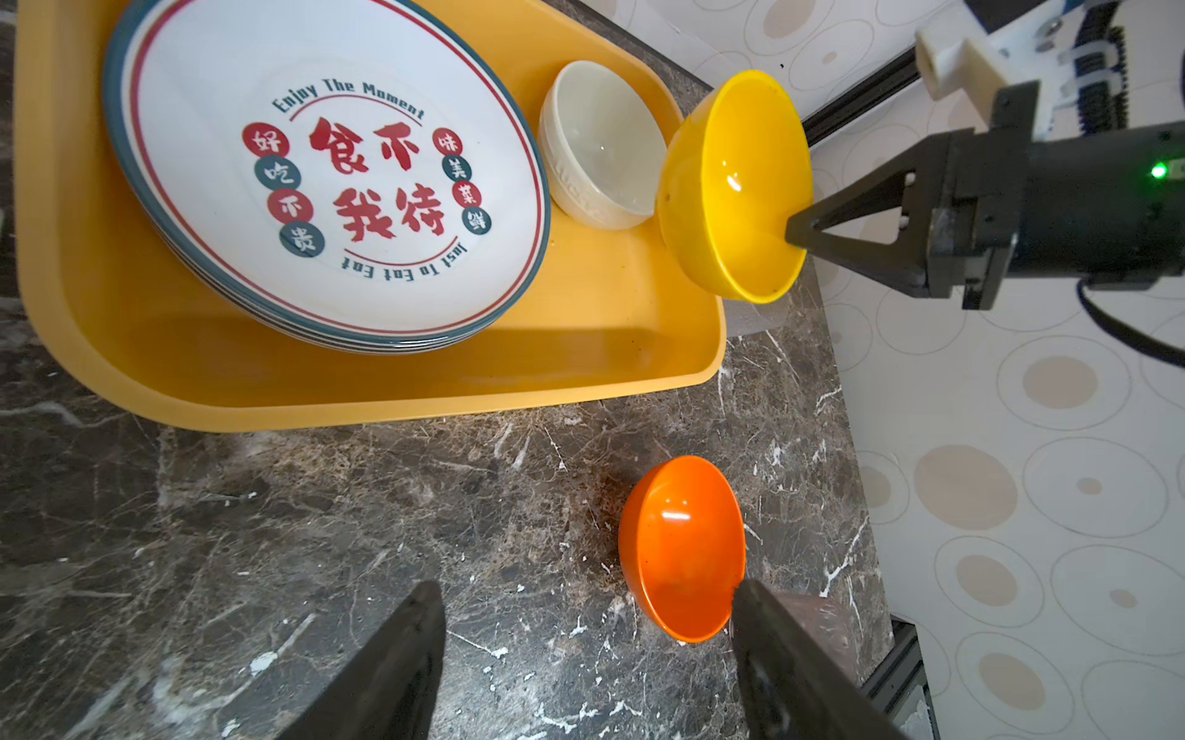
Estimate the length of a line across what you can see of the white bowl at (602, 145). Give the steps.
Actual span ~ 12.0 cm
Edge pixels: (585, 224), (615, 74)
Span in the image = sqrt((615 - 585)**2 + (224 - 74)**2) = 153 px
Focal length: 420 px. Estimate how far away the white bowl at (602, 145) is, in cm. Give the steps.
Distance from the camera = focal length * actual span / span in the image = 420 * 12.0 / 153 = 32.9 cm
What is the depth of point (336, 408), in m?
0.161
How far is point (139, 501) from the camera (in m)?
0.176
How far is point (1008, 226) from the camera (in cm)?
16.6
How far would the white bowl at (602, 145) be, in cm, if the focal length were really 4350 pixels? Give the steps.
Distance from the camera = focal length * actual span / span in the image = 4350 * 12.0 / 153 = 341.2 cm
